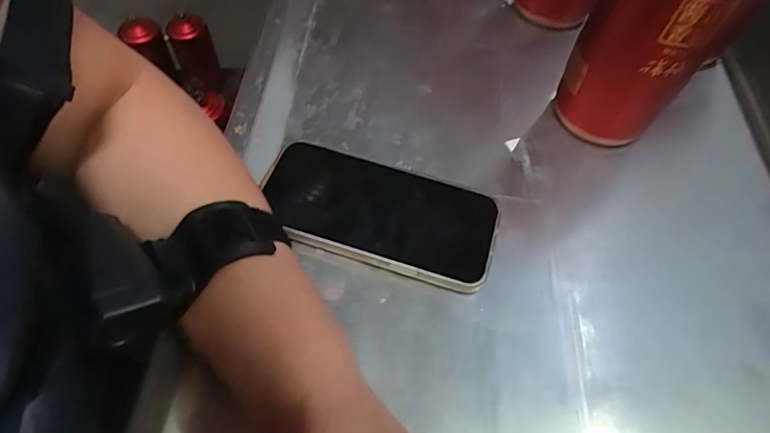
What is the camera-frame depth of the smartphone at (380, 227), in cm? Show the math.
Edges: (264, 181), (492, 250)
Real span parallel to the image plane: about 16.1 cm
Apparent span = sqrt((492 - 264)^2 + (250 - 181)^2) = 238 px
Focal length: about 490 px
Depth = focal length * real span / apparent span = 490 * 16.1 / 238 = 33.1 cm
